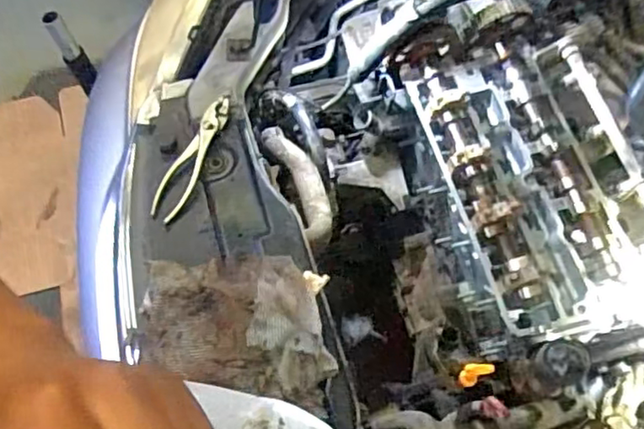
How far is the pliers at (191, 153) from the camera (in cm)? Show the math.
Edge pixels: (221, 95), (153, 217)
Real size across the line of sight ≈ 19.4 cm
Size in the image = √((221 − 153)² + (217 − 95)²) = 140 px
Focal length ≈ 620 px
Depth = focal length × real size ÷ size in the image = 620 × 19.4 ÷ 140 = 85.9 cm
